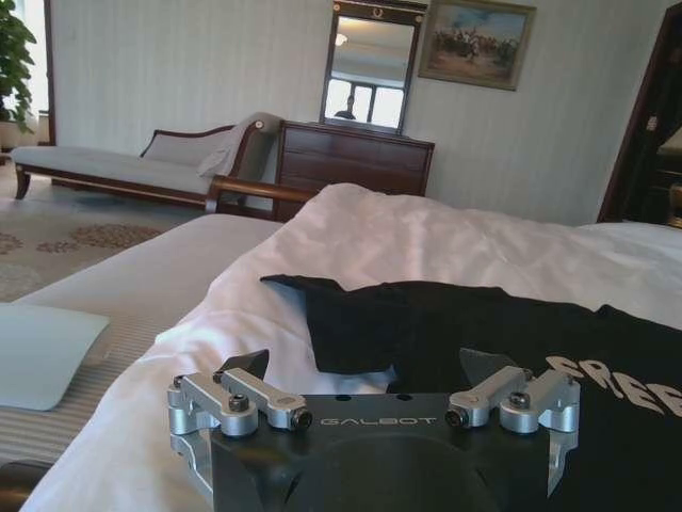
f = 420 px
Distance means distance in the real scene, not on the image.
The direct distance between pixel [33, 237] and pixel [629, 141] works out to 4.29 meters.
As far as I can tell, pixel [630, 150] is 3.35 meters from the camera.
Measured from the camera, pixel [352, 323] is 0.42 meters away.
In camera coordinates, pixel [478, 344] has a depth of 0.46 meters.
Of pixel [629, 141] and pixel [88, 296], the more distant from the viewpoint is pixel [629, 141].
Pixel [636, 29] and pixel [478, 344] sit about 4.00 meters from each other.
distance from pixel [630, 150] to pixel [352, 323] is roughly 3.84 meters
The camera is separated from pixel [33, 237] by 2.46 meters.
